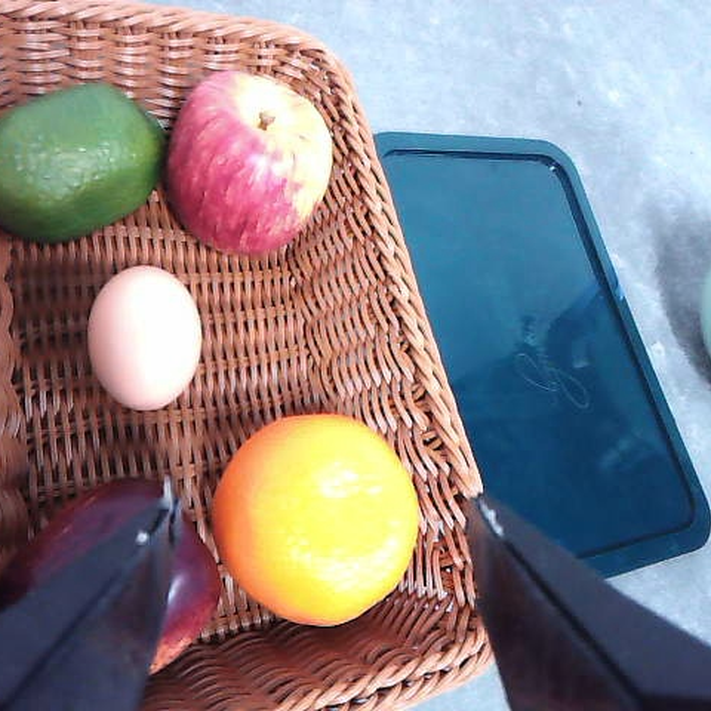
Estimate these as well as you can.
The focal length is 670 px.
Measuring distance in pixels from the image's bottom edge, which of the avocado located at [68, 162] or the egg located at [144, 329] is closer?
The egg
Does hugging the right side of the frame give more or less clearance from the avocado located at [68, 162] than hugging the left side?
More
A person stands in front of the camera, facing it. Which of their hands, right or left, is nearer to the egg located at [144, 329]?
Right
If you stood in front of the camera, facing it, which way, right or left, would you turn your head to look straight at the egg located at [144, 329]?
Right
